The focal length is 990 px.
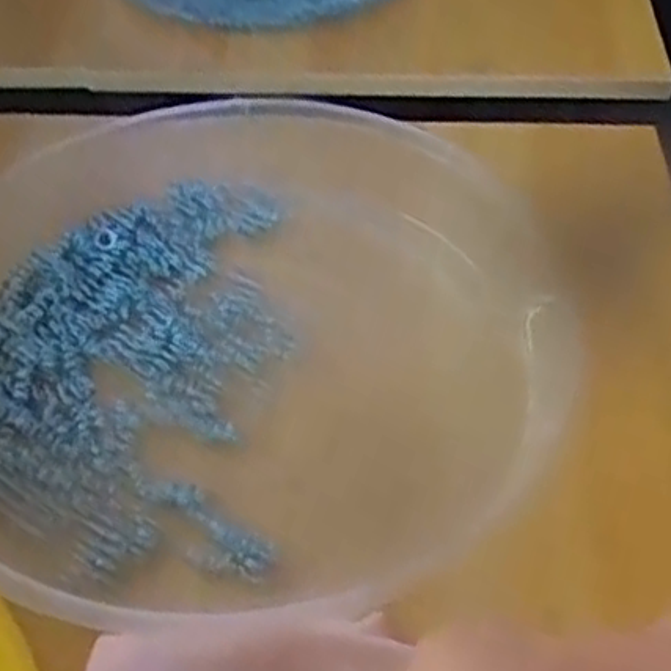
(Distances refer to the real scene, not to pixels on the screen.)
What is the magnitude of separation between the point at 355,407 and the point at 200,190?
130mm

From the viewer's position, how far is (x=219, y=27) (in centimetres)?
51.5

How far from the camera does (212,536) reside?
0.312m

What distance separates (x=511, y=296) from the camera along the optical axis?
385mm

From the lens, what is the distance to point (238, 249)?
15.66 inches

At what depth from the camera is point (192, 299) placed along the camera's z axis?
38.0 centimetres

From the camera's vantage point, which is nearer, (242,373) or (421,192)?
(242,373)

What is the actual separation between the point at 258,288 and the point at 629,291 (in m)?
0.144

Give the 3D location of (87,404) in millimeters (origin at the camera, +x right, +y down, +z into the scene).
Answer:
(-86, 24, 345)

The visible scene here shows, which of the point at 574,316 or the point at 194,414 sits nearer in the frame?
the point at 194,414

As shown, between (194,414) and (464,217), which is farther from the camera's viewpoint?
(464,217)

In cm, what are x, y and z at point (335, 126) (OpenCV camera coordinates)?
(0.0, -8.8, 41.4)

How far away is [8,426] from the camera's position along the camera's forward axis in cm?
34.0

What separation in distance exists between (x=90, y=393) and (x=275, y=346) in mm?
68

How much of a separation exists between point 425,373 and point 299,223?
85 mm

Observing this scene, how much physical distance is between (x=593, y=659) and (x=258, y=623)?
0.097 metres

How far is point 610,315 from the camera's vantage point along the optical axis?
378mm

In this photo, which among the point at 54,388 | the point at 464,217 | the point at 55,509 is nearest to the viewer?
the point at 55,509

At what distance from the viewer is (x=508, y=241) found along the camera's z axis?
389 millimetres

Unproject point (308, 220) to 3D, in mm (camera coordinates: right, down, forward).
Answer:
(-11, -47, 405)

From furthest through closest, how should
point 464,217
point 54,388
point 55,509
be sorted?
point 464,217, point 54,388, point 55,509

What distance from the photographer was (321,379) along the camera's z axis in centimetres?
35.8

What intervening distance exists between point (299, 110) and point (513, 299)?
12.2 cm
